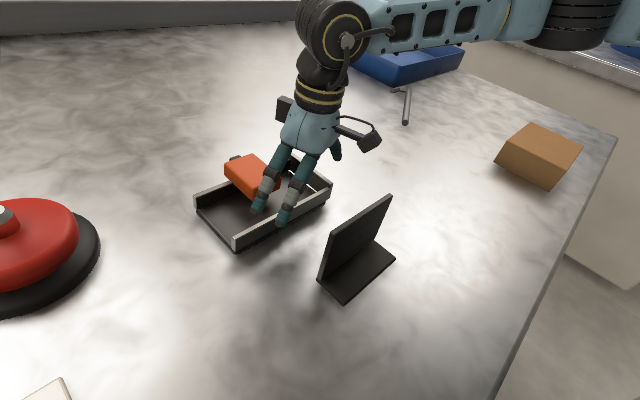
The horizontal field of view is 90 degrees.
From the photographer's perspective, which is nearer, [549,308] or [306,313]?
[306,313]

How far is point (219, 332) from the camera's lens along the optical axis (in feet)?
1.167

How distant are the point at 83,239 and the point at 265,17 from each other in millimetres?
1149

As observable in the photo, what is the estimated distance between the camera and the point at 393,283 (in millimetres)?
447

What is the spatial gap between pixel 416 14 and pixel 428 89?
2.501ft

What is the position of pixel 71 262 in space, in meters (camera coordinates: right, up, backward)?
(-0.279, -0.070, -0.363)

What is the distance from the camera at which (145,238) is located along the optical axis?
0.429 m

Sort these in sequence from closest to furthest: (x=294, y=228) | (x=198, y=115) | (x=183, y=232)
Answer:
(x=183, y=232) → (x=294, y=228) → (x=198, y=115)

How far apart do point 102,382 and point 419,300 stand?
36.3 cm

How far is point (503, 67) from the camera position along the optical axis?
5.416 ft

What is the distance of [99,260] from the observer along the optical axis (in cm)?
39.4

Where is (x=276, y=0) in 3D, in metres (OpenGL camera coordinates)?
(-0.168, 0.769, -1.248)

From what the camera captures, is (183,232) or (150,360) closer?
(150,360)

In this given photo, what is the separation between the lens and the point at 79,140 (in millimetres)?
552

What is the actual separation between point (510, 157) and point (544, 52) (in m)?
1.116

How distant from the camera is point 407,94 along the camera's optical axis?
36.71 inches

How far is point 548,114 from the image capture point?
1.067 m

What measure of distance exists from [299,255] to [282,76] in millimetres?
627

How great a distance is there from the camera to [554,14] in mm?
377

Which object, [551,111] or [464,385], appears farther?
[551,111]

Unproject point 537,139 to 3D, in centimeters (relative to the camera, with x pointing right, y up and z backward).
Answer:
(50.4, 14.0, -75.0)

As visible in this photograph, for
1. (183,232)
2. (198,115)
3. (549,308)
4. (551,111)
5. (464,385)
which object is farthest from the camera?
(549,308)

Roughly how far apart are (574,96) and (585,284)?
0.983 metres
